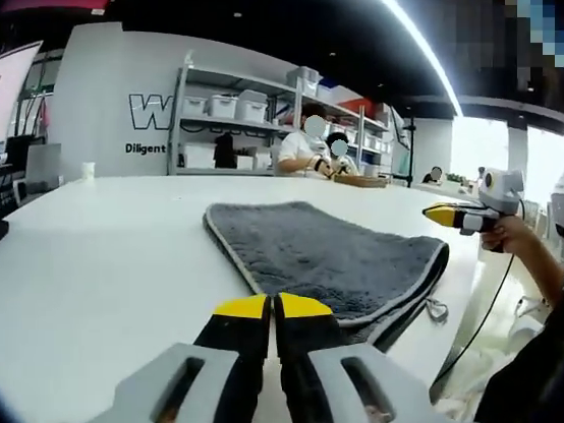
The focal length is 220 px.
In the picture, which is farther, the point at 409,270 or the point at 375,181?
the point at 375,181

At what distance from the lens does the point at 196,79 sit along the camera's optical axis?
212.1cm

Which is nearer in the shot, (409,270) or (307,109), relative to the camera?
(409,270)

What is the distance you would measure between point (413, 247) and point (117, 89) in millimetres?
3024

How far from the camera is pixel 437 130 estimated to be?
4.33m

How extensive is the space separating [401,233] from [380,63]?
3.81 m

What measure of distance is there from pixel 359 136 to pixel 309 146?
211.8cm

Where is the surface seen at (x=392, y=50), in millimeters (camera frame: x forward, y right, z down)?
(2310, 1777, -2449)

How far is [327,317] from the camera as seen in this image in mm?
82

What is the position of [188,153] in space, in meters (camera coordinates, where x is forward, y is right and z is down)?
(2.175, -1.033, -0.645)

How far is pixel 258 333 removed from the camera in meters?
0.07

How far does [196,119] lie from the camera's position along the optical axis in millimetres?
1975

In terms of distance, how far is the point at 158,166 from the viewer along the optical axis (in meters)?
2.38

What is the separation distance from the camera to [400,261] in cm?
22.3

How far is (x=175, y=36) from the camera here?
6.333 feet

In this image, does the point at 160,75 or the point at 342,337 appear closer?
the point at 342,337

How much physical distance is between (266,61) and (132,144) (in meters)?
2.38

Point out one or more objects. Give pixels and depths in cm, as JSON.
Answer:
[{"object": "white table", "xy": [93, 260], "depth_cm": 17.2}, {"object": "grey towel", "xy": [332, 255], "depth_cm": 24.8}, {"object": "cup", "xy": [89, 170], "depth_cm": 59.9}, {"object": "small loop tag", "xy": [436, 308], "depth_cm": 16.0}]
